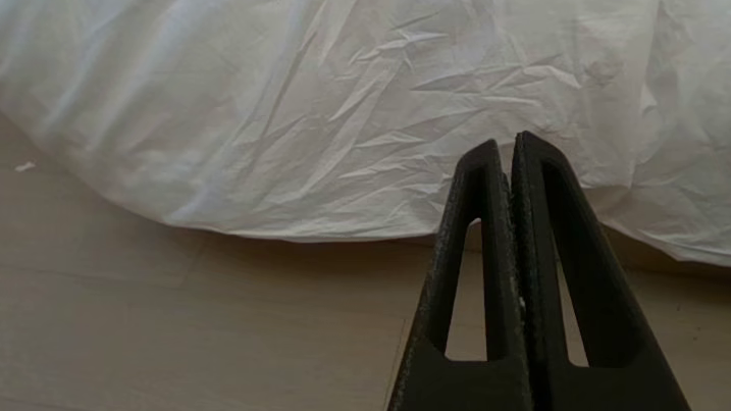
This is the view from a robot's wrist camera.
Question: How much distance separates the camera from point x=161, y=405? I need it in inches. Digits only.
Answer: 36.2

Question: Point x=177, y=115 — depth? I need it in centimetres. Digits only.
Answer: 72.4

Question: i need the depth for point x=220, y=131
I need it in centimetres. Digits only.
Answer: 71.2

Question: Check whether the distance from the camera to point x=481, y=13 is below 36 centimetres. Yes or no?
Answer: no

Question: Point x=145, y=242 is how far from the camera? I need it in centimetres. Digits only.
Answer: 110.9

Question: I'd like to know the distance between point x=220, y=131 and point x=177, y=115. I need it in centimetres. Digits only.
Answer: 5.1

